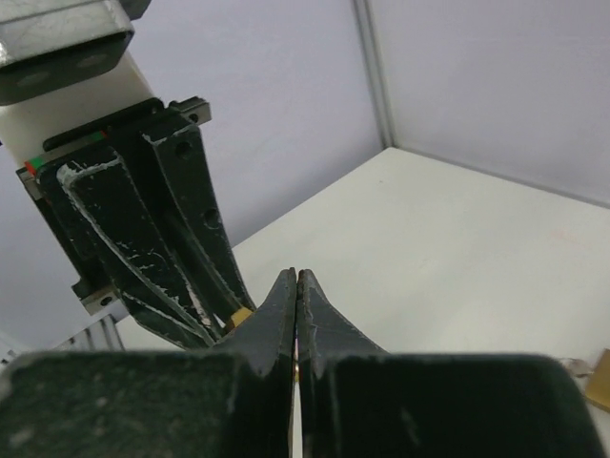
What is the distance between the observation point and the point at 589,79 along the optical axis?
0.578 meters

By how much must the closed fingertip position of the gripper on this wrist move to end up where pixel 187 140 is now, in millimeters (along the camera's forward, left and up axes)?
(14, 44, 52)

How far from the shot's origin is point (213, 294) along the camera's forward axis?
0.179 m

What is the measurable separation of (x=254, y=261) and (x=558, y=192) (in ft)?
1.810

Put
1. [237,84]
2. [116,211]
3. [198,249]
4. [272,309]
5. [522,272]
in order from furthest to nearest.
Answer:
1. [237,84]
2. [522,272]
3. [198,249]
4. [116,211]
5. [272,309]

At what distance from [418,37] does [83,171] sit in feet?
2.538

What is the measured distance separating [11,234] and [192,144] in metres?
0.639

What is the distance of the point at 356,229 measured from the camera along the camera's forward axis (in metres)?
0.760

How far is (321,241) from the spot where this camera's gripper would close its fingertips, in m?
0.614

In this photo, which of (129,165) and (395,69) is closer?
(129,165)

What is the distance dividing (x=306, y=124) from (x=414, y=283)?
0.429m

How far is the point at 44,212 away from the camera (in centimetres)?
15.9

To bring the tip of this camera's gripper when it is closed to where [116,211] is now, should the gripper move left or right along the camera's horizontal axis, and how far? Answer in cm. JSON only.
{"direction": "left", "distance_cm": 6.7}

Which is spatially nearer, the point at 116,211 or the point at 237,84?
the point at 116,211

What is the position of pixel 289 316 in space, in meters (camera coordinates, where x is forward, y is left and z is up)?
(0.098, 0.004, -0.021)

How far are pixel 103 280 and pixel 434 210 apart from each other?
633 millimetres

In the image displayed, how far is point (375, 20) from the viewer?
839 mm

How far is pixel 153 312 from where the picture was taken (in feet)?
0.651

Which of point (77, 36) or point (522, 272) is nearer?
point (77, 36)

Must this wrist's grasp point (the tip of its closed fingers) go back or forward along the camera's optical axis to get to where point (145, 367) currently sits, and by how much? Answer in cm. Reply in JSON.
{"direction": "back", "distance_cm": 11.6}

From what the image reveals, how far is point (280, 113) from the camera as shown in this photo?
83.2 cm

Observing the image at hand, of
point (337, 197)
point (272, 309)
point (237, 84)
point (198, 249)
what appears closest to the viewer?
point (272, 309)

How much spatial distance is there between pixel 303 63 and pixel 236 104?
6.43 inches

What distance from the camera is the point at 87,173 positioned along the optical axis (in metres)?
0.142

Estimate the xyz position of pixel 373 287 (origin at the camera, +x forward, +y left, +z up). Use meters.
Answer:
(0.633, -0.104, -0.090)

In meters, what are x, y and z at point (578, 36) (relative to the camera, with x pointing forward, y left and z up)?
(0.561, -0.373, 0.262)

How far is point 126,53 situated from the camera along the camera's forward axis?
0.524 ft
